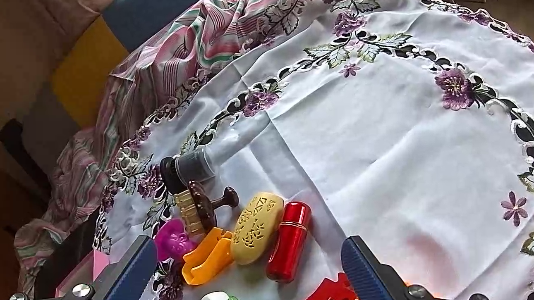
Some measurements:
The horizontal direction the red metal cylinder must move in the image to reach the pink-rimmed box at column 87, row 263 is left.
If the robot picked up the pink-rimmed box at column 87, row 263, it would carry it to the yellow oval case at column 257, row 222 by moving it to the right in the frame.
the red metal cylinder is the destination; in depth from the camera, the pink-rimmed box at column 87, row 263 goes closer
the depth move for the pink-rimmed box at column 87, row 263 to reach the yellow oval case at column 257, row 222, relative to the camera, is closer
